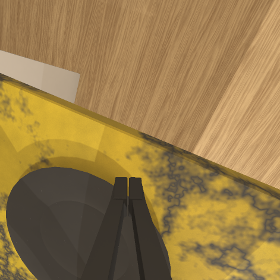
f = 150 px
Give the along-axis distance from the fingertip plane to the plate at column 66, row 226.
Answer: about 3.4 cm
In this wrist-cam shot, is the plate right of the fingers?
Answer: no
